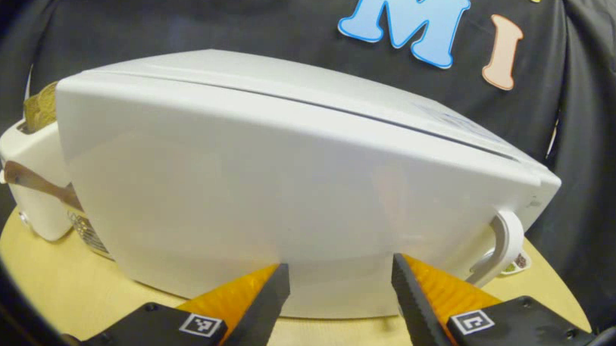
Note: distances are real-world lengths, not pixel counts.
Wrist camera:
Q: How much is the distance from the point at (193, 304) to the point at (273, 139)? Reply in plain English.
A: Looks like 9.8cm.
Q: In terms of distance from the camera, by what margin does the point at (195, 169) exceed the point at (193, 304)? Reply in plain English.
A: I'd say 2.5cm.
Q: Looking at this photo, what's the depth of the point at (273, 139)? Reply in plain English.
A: Approximately 10.4cm.
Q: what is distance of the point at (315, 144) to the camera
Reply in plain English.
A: 10.6cm or so.
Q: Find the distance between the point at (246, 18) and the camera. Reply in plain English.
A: Roughly 43.7cm from the viewpoint.
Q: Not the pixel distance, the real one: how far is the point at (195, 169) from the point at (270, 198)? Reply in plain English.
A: It's about 4.2cm.
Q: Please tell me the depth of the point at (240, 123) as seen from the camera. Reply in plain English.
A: That's 10.0cm.
